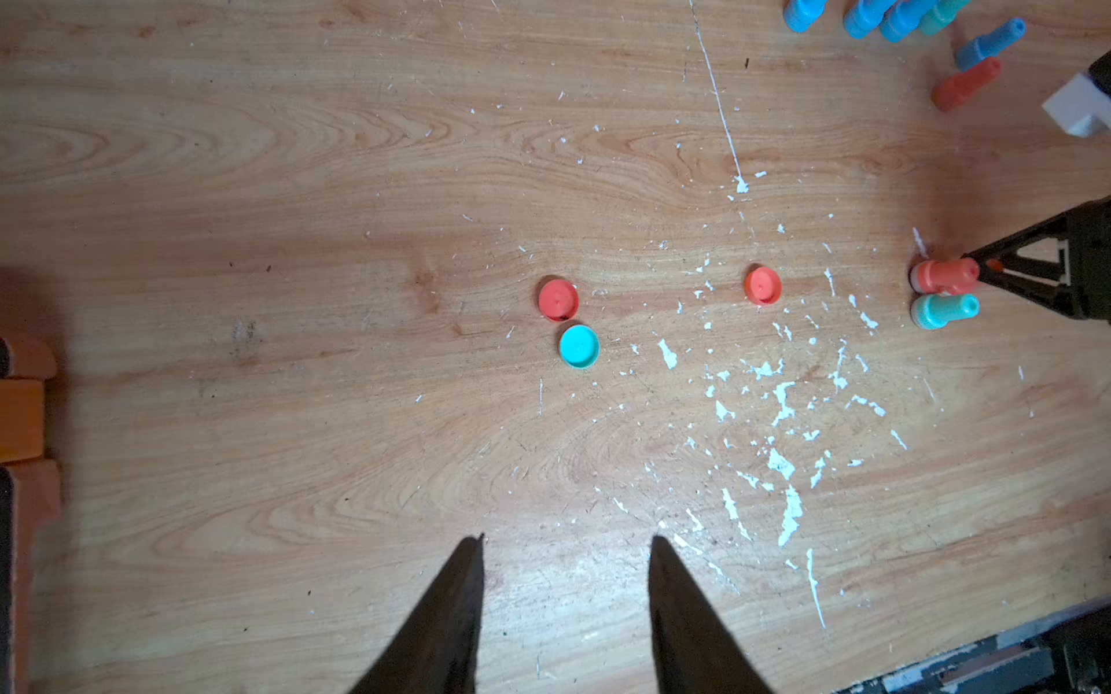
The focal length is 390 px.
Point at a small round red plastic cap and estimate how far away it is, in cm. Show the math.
Pixel: (557, 292)
Edges: (558, 279), (558, 321)
Size in the image = 321 - 279 = 42 px
Real size ~ 2.6 cm
Depth = focal length * real size / size in the image = 390 * 2.6 / 42 = 24.1 cm
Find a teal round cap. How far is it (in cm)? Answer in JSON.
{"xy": [580, 348], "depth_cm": 25.5}
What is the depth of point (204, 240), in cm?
22.2
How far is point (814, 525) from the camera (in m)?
0.280
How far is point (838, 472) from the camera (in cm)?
28.9
